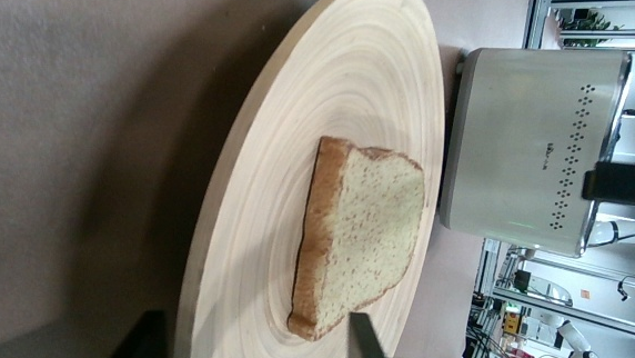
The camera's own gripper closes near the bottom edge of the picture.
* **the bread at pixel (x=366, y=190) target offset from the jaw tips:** right: 58 millimeters, up: 51 millimeters and forward: 89 millimeters
